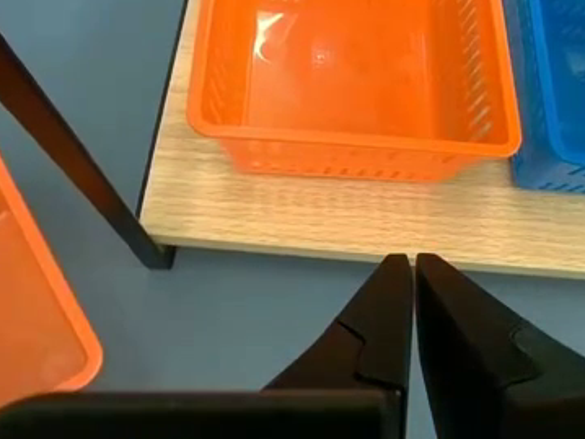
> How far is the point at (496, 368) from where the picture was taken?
Measured from the camera, the point at (496, 368) is 6.0 cm away.
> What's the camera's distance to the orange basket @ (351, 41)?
From where the picture was taken, the orange basket @ (351, 41) is about 25.6 cm away.
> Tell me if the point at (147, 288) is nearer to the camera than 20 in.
Yes.
